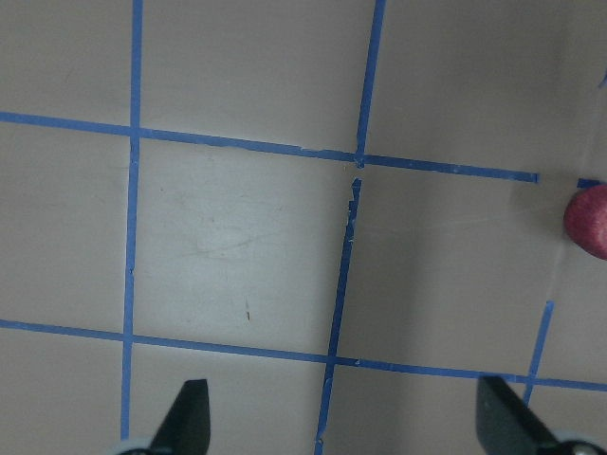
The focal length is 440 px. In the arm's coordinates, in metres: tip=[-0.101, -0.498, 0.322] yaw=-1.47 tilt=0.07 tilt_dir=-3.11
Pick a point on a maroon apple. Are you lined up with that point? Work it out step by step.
Maroon apple: pixel (586, 209)
Going straight down, the gripper lands at: (320, 227)
Error right in the image ≈ 0.267 m
Error up in the image ≈ 0.019 m
Image right, in the arm's axes = (cos(yaw), sin(yaw)) = (cos(-1.47), sin(-1.47)) = (0.101, -0.995)
Image up, in the arm's axes = (-sin(yaw), cos(yaw)) = (0.995, 0.101)
Move = error right * image right + error up * image up = 0.267 * (0.101, -0.995) + 0.019 * (0.995, 0.101) = (0.046, -0.264) m
New position = tip + move = (-0.101, -0.498) + (0.046, -0.264) = (-0.055, -0.762) m
Distance to move = sqrt(0.046^2 + (-0.264)^2) = 0.268 m
Lined up (within 0.02 m)? 0.268 >= 0.02, so no
